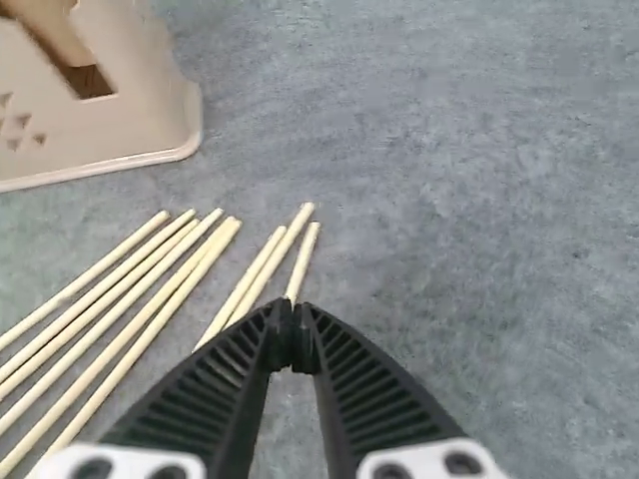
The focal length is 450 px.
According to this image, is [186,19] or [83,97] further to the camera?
[186,19]

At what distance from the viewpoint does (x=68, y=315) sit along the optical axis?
24.9 cm

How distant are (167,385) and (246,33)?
30.1 centimetres

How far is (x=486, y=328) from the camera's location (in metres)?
0.213

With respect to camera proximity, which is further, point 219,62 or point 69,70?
point 219,62

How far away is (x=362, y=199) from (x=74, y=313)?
171 millimetres

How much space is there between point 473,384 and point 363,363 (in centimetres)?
12.4

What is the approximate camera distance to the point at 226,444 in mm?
81

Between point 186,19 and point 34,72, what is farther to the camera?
point 186,19

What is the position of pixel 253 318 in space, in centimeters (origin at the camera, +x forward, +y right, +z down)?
(12.2, -1.7, 2.3)

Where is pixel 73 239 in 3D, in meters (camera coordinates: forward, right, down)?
(0.273, -0.145, 0.002)

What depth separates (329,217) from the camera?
25.4 centimetres

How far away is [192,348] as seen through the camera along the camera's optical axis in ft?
0.756

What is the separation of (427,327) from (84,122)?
215mm

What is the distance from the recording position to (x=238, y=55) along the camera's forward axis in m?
0.326

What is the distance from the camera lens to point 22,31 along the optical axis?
0.201m

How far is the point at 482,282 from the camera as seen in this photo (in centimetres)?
22.3

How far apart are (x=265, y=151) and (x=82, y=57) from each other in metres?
0.108

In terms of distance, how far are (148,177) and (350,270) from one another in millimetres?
144

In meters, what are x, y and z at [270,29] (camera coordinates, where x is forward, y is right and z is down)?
(0.333, -0.033, -0.151)

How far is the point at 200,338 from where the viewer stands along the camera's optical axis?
23.2 cm
